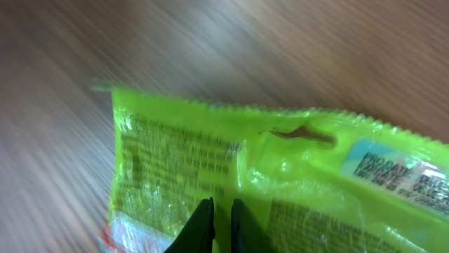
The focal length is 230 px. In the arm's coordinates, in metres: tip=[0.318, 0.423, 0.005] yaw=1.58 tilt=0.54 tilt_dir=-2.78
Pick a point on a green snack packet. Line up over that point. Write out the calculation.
Green snack packet: at (342, 192)
Where the gripper would land: (226, 202)
Error right in the picture ≈ 0.049 m
Error up in the picture ≈ 0.008 m
Picture right, in the arm's axes = (cos(yaw), sin(yaw)) = (cos(1.58), sin(1.58)) = (-0.009, 1.000)
Picture up, in the arm's axes = (-sin(yaw), cos(yaw)) = (-1.000, -0.009)
Move = error right · picture right + error up · picture up = 0.049 · (-0.009, 1.000) + 0.008 · (-1.000, -0.009) = (-0.008, 0.049) m
New position = tip + move = (0.318, 0.423) + (-0.008, 0.049) = (0.310, 0.472) m
Length of the move = √((-0.008)² + 0.049²) = 0.050 m
Lined up before moving (within 0.02 m)? 0.050 ≥ 0.02, so no
